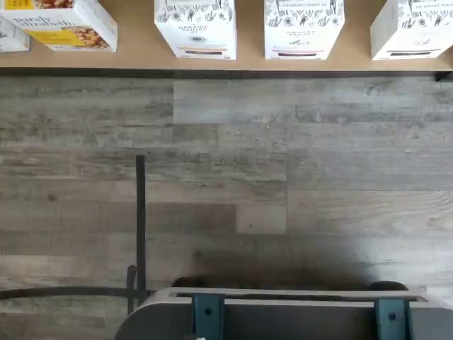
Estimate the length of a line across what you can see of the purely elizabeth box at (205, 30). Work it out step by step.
Physical size ≈ 12.6 cm
Edge pixels: (159, 30), (236, 30)
Apparent size = 236 - 159 = 77 px
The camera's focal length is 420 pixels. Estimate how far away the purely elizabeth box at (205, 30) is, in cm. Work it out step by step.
Distance from the camera = focal length · physical size / apparent size = 420 · 12.6 / 77 = 68.7 cm
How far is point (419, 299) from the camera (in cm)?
60.2
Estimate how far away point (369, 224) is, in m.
0.886
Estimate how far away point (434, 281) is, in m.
0.870
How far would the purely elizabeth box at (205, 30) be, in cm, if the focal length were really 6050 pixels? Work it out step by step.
Distance from the camera = focal length · physical size / apparent size = 6050 · 12.6 / 77 = 990.0 cm
